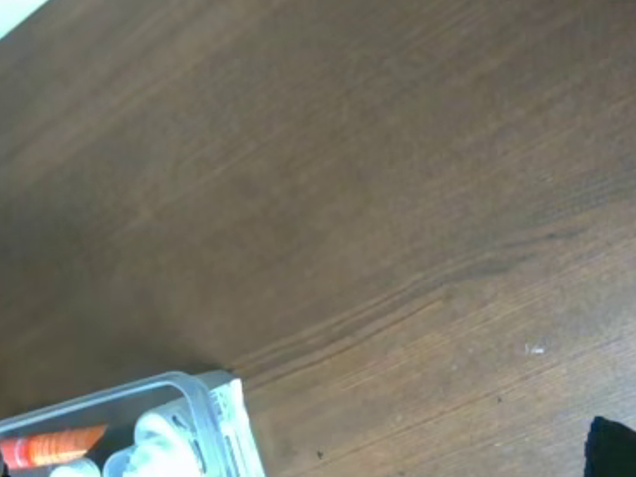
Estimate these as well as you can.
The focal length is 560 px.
Point (268, 261) is less than 100 centimetres from camera, true?
=> yes
Point (9, 37) is less than 70 centimetres from camera, true?
=> yes
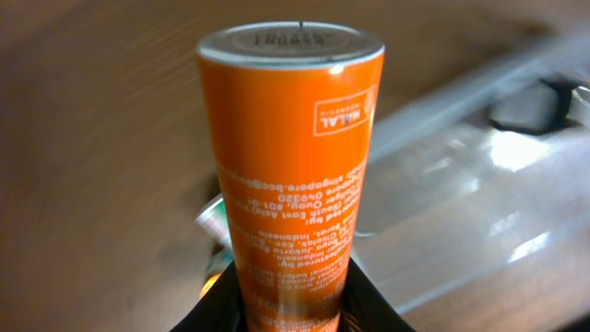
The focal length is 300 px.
Point (400, 209) is less than 20 centimetres from camera, true?
=> no
Point (537, 283) is less than 20 centimetres from camera, true?
=> no
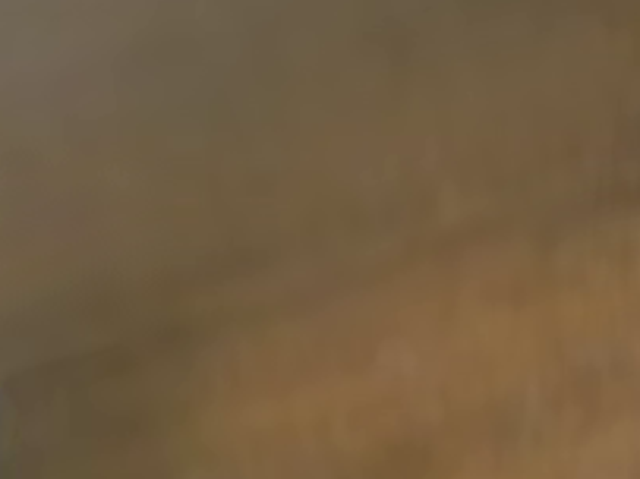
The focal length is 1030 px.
Point (420, 86) is less than 18 centimetres from camera, true?
=> no
Point (420, 253) is less than 20 centimetres from camera, true?
=> no
